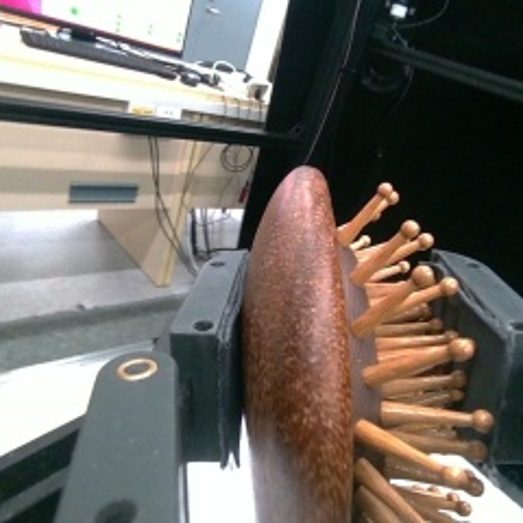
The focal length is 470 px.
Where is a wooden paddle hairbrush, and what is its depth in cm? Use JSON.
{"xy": [319, 397], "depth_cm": 6.6}
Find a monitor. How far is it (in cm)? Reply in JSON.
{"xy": [147, 25], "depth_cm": 154.8}
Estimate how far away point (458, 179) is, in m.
1.31
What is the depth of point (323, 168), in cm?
147.3
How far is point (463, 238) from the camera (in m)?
1.32
